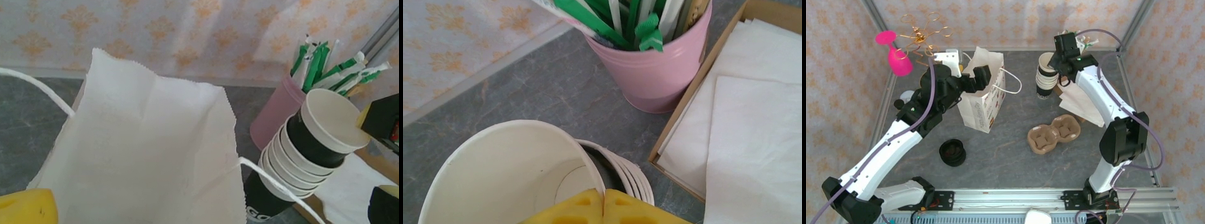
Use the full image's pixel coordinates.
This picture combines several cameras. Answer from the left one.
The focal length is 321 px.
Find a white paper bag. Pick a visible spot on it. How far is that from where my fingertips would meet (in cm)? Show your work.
Where the fingertips would meet: pixel (210, 203), depth ≈ 9.4 cm
White paper bag: pixel (146, 157), depth ≈ 32.5 cm
Forward = object depth - fingertip depth = 32.5 - 9.4 = 23.1 cm
Right of the fingertips ≈ -6.3 cm
Down from the fingertips ≈ 3.9 cm
Distance = √(forward² + right² + down²) = √(23.1² + (-6.3)² + 3.9²) = 24.3 cm
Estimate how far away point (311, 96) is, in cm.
38.1
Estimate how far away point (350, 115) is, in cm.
38.0
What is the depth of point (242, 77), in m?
0.779
